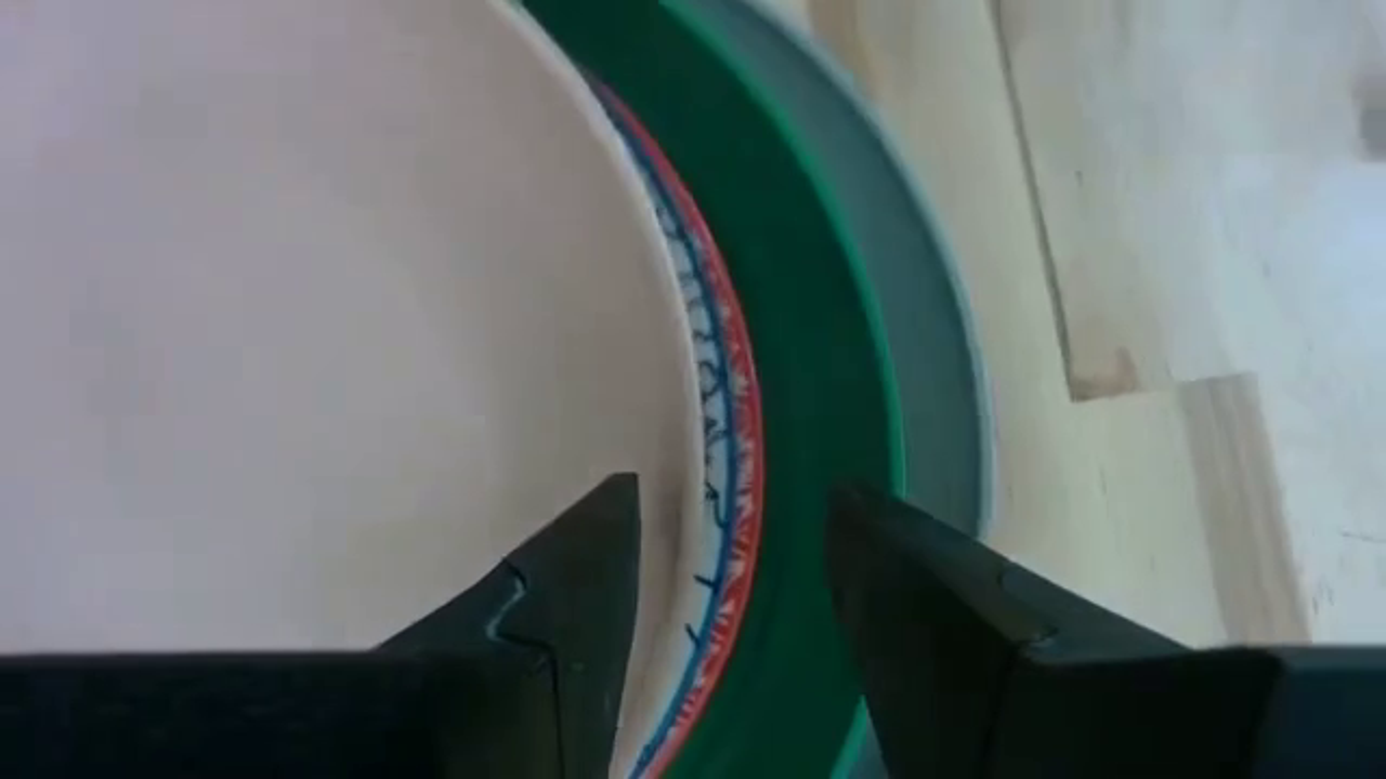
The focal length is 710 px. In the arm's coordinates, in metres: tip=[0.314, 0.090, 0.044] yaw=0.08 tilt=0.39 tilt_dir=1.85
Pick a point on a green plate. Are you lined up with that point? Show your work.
Green plate: at (782, 710)
Spot straight below the gripper: (756, 489)
Error right in the image ≈ 0.005 m
Error up in the image ≈ -0.041 m
Image right, in the arm's axes = (cos(yaw), sin(yaw)) = (cos(0.08), sin(0.08)) = (0.997, 0.080)
Image up, in the arm's axes = (-sin(yaw), cos(yaw)) = (-0.080, 0.997)
Move = error right * image right + error up * image up = 0.005 * (0.997, 0.080) + (-0.041) * (-0.080, 0.997) = (0.008, -0.040) m
Goal = tip + move = (0.314, 0.090) + (0.008, -0.040) = (0.322, 0.050) m
Length of the move = sqrt(0.008^2 + (-0.040)^2) = 0.041 m
Lined up (within 0.02 m)? 0.041 >= 0.02, so no
